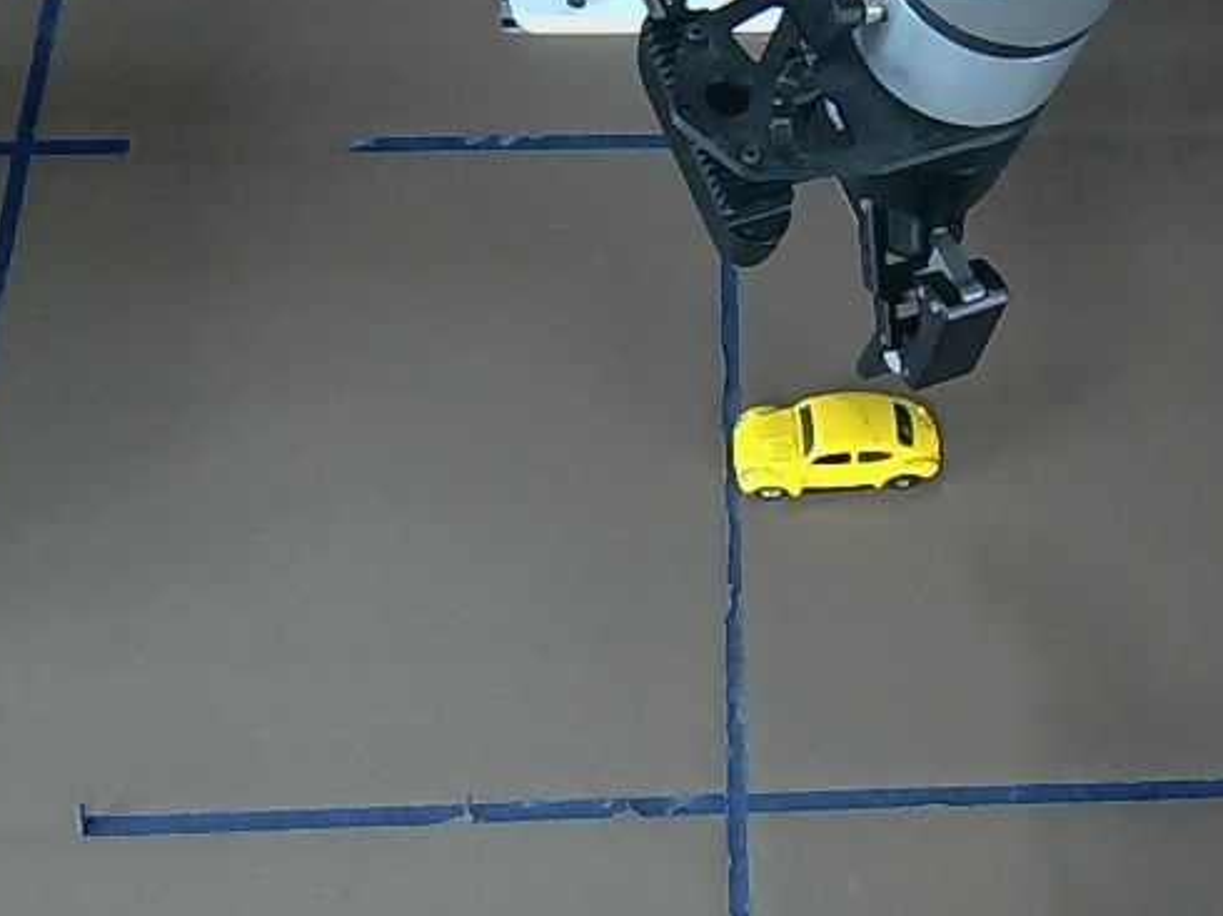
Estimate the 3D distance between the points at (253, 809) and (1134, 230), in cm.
56.6
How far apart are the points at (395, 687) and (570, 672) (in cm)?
8.5
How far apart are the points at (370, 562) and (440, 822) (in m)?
0.146
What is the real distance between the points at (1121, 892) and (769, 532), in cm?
25.4
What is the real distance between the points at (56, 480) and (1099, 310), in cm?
56.2
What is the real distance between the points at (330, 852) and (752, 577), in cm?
24.5
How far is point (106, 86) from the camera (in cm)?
99.3
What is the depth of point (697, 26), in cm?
55.0
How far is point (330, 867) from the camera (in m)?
0.814
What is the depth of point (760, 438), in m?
0.891
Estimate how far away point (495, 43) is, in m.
1.019
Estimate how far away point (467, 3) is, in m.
1.025
